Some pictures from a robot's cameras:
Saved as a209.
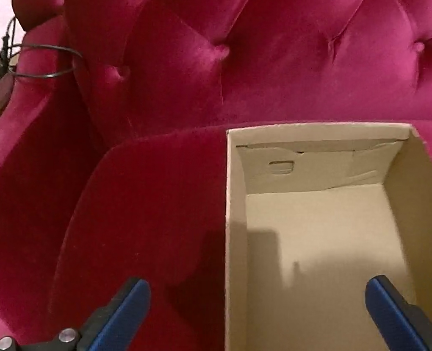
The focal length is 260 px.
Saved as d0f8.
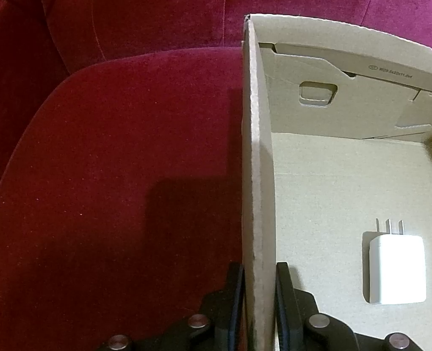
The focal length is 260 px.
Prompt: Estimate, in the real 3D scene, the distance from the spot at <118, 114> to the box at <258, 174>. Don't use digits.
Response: two hundred thirty-one millimetres

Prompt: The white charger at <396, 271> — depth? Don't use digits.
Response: one hundred thirty-seven millimetres

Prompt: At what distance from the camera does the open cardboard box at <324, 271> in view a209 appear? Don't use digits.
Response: two hundred sixty-five millimetres

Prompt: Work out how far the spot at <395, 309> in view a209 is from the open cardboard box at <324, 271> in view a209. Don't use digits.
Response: two hundred fourteen millimetres

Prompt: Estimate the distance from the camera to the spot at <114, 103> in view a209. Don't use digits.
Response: four hundred sixty-eight millimetres

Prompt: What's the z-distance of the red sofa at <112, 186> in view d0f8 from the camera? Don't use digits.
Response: two hundred nineteen millimetres

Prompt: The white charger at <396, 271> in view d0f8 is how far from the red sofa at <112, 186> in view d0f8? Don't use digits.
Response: two hundred thirty-five millimetres

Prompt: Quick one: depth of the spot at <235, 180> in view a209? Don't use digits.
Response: two hundred fifty-seven millimetres

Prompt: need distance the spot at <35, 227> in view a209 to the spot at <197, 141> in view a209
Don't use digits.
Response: three hundred eleven millimetres

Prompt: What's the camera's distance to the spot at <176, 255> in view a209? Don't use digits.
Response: three hundred nineteen millimetres

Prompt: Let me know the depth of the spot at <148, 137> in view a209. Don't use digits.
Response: five hundred four millimetres

